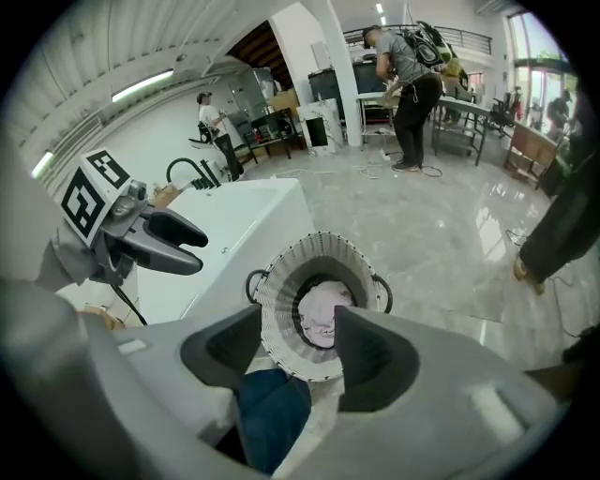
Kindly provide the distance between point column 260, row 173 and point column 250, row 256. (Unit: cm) 236.7 cm
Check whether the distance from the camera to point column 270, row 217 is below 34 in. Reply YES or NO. YES
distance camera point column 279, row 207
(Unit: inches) 18.1 in
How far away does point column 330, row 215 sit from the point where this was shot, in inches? 45.7 in
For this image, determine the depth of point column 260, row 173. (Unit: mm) 2376 mm
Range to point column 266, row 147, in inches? 114.2 in
